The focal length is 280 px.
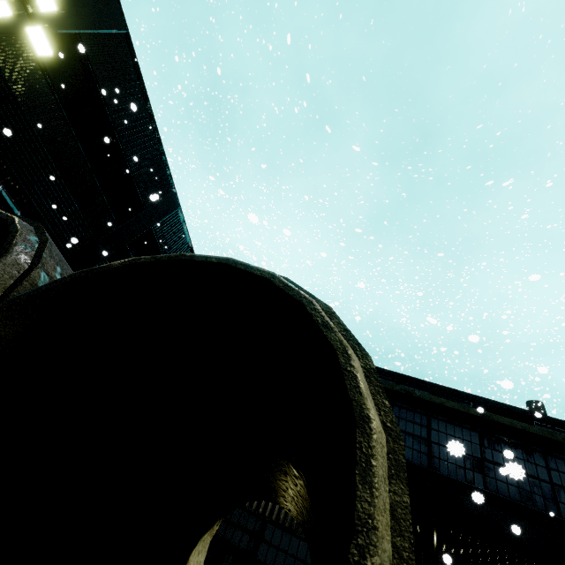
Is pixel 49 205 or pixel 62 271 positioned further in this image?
pixel 49 205

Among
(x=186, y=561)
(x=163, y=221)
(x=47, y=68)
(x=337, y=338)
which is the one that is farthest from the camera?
(x=163, y=221)

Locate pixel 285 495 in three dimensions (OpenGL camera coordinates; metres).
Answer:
(0.05, -3.27, -4.34)

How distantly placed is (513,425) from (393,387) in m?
3.05

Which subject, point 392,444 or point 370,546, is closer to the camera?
point 370,546

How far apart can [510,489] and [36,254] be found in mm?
9940

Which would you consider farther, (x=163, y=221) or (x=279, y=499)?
(x=163, y=221)

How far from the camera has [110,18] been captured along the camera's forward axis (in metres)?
11.3

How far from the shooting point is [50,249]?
2059 mm

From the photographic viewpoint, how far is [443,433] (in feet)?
25.2

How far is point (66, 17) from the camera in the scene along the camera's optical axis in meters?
9.91

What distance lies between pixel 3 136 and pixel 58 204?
258 centimetres

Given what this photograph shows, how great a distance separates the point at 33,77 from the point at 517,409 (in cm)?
2115

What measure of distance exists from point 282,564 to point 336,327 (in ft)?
23.9

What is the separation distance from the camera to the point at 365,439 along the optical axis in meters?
0.86

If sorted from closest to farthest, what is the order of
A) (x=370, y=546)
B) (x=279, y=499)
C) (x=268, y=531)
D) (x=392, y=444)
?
(x=370, y=546), (x=392, y=444), (x=279, y=499), (x=268, y=531)

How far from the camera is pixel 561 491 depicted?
6625 mm

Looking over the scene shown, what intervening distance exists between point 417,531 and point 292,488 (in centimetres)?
452

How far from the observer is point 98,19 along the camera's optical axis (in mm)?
10859

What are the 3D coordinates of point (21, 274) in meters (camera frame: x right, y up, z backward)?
(-1.62, 0.05, -1.76)

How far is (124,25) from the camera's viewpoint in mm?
11836

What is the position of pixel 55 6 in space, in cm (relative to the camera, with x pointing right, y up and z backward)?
(-582, 706, -723)

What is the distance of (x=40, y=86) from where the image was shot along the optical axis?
9.79 meters
